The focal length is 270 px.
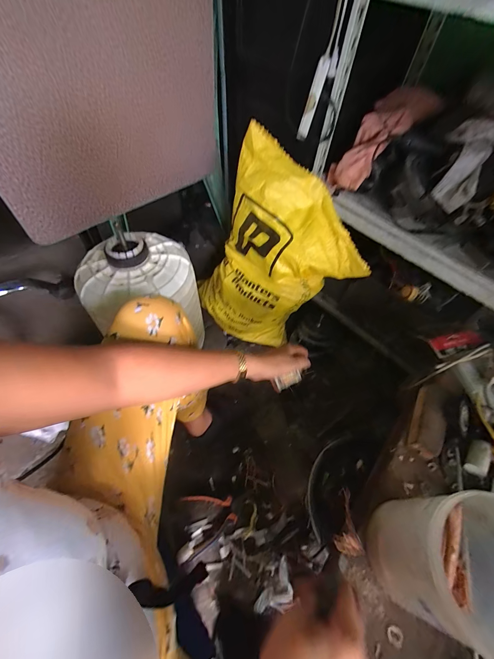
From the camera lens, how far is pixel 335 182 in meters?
0.707

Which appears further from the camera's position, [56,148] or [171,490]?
[171,490]

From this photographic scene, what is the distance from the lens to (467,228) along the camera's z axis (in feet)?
2.106

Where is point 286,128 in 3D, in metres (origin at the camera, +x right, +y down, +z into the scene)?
(0.087, -0.438, 0.594)

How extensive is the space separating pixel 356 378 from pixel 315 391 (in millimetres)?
134

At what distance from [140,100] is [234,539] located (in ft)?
3.420

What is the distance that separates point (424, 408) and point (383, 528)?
21.6 centimetres

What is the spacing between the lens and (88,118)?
0.572 metres

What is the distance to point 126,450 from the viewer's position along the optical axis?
0.395 meters

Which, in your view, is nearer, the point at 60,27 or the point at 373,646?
the point at 373,646

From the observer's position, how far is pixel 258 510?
2.234ft

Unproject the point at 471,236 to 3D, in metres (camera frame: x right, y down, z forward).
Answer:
(0.531, -0.219, 0.643)

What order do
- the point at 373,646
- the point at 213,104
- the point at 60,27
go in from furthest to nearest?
the point at 213,104 > the point at 60,27 > the point at 373,646

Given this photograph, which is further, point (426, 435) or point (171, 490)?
point (171, 490)

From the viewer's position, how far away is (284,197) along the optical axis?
0.635 m

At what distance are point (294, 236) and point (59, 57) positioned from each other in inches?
20.77

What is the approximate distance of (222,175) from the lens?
1.042 m

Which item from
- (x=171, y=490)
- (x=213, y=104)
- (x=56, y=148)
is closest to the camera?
(x=56, y=148)

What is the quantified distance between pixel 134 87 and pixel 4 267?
896mm

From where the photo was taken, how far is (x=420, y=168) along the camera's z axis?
59.1 centimetres

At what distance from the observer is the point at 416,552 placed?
0.287 metres

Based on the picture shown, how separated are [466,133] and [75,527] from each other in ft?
2.800

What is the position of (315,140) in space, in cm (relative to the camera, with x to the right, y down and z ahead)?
(16.4, -45.1, 65.1)
